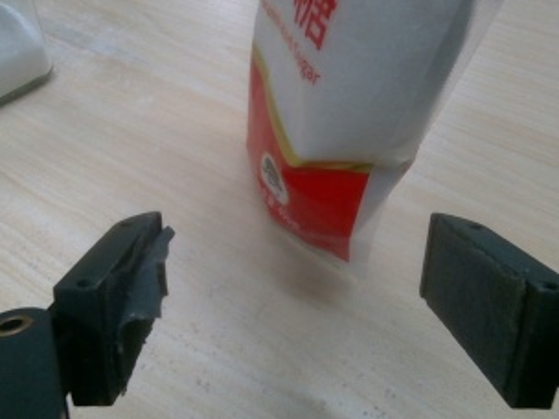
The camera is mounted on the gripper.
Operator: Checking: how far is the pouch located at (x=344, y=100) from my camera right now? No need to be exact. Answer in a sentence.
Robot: In camera coordinates, the pouch located at (x=344, y=100) has a depth of 4 inches.
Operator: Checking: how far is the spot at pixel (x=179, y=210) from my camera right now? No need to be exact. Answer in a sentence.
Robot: In camera coordinates, the spot at pixel (x=179, y=210) has a depth of 8 inches.
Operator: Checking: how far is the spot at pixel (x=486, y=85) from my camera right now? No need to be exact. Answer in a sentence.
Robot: In camera coordinates, the spot at pixel (x=486, y=85) has a depth of 12 inches.
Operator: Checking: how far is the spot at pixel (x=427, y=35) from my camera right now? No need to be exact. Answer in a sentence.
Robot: In camera coordinates, the spot at pixel (x=427, y=35) has a depth of 4 inches.
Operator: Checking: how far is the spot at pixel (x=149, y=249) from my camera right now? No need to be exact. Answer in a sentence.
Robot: In camera coordinates, the spot at pixel (x=149, y=249) has a depth of 3 inches.
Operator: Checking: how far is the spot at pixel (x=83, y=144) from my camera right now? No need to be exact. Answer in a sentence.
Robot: In camera coordinates, the spot at pixel (x=83, y=144) has a depth of 8 inches.
